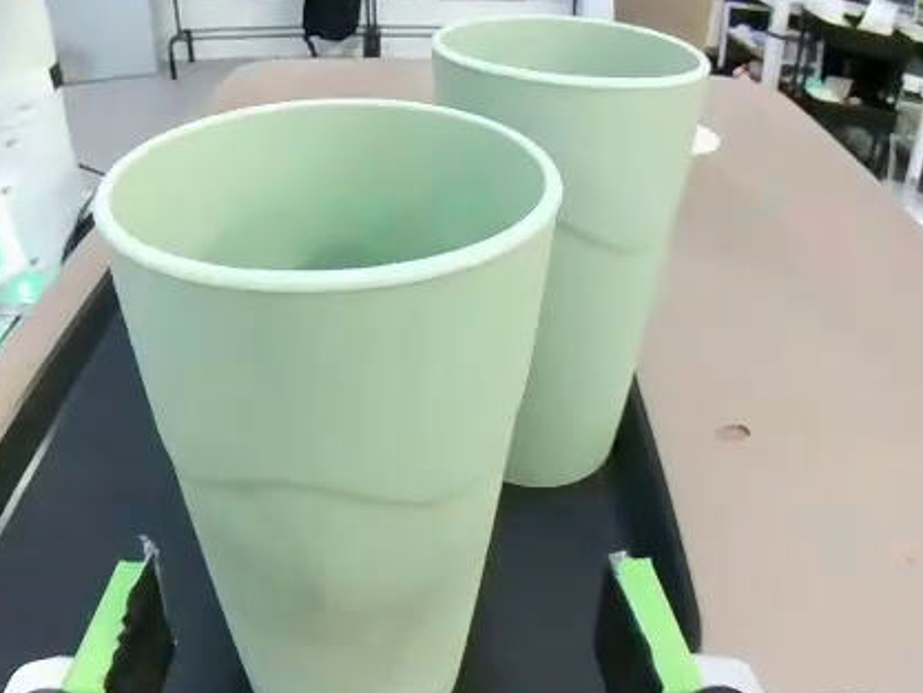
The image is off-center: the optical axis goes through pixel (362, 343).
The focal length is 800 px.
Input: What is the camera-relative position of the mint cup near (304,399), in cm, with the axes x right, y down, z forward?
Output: [-1.0, 0.6, 12.6]
